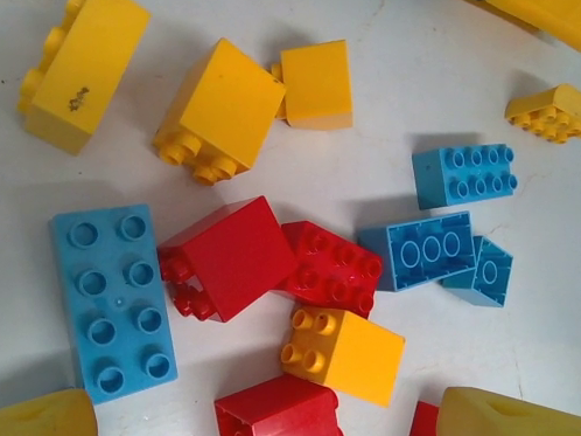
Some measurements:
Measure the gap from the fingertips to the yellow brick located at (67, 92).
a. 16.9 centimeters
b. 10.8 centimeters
b.
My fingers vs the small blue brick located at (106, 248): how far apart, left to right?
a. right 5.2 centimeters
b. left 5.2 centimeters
b.
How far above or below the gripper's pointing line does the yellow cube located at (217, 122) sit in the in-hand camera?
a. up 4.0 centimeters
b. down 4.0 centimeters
a.
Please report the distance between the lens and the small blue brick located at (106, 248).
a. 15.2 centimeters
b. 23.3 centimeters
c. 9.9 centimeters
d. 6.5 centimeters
a.
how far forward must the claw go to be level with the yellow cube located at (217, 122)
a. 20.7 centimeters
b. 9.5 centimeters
b.
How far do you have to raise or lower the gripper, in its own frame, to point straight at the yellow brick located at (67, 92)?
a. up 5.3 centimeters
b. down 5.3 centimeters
a.
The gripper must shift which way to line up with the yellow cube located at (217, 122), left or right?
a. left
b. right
a.
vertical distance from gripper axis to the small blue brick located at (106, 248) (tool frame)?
up 0.4 centimeters
